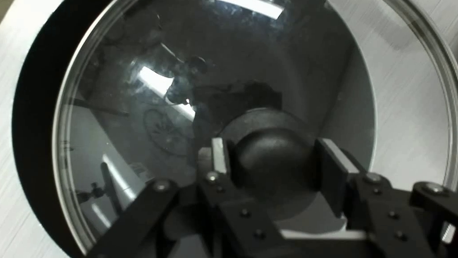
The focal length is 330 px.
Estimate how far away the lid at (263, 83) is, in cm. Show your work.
True span ≈ 24.8 cm
Edges: (55, 118), (450, 53)
Apparent span = √((450 - 55)² + (118 - 53)²) = 400 px
Distance from the camera = focal length · true span / apparent span = 330 · 24.8 / 400 = 20.5 cm
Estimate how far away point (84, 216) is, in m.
0.218
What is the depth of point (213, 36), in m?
0.205
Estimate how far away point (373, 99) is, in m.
0.211
